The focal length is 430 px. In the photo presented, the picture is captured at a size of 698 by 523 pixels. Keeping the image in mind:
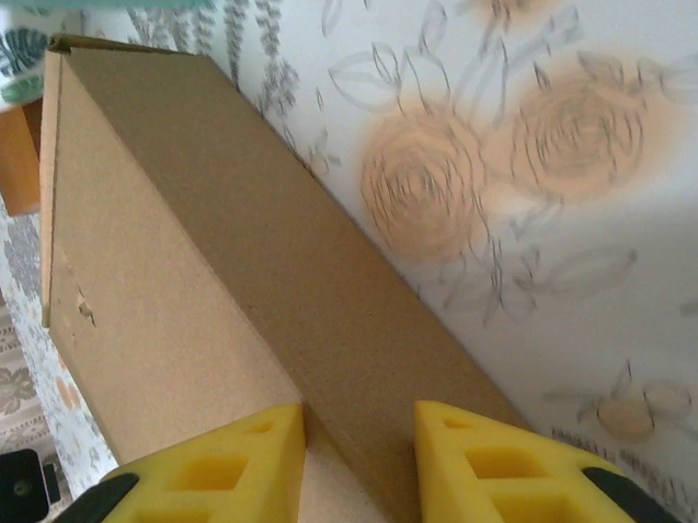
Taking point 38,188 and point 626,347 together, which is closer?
point 626,347

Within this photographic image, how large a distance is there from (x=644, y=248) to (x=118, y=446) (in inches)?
8.94

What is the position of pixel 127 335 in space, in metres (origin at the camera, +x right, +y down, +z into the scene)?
(-0.079, 0.026, 0.152)

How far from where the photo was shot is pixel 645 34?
8.1 centimetres

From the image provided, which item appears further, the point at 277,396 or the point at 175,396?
the point at 175,396

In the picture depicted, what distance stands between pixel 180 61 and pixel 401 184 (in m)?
0.090

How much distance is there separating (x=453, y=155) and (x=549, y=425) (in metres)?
0.077

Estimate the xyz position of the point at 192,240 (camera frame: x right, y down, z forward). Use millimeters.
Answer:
(-38, -5, 104)

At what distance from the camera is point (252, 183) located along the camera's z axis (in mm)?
125

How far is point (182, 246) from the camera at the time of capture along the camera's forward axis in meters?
0.107

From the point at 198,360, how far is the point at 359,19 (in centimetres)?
10.6

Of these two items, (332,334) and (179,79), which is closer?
(332,334)

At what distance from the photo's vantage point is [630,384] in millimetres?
99

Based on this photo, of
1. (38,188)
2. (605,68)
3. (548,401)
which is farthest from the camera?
(38,188)

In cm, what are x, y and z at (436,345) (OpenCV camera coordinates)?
(2.4, 2.3, 11.8)

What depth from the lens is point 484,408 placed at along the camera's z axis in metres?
0.112

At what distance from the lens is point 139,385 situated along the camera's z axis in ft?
0.520

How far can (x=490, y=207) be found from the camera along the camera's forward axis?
0.359 ft

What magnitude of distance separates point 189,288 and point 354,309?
4.3 cm

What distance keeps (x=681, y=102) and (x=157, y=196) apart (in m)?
0.117

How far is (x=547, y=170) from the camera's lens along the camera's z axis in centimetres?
9.8

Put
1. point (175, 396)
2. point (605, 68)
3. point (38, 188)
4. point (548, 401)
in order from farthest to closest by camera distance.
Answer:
point (38, 188) → point (175, 396) → point (548, 401) → point (605, 68)

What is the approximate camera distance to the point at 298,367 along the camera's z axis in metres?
0.094
